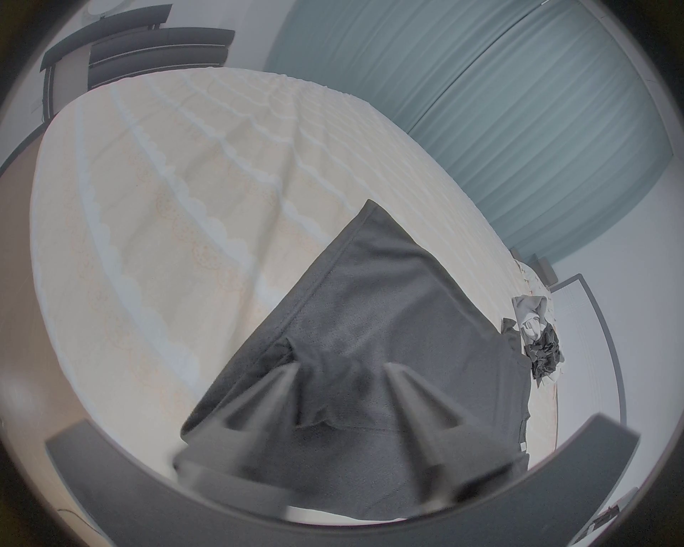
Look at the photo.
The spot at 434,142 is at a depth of 113.8 cm.
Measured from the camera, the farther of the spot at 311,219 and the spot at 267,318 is the spot at 311,219.
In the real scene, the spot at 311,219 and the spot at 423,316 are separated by 16.0 cm, point to point.
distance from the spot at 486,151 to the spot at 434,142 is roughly 40.7 cm
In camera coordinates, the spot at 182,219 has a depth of 11.4 cm.
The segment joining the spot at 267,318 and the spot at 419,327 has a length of 15.3 cm.
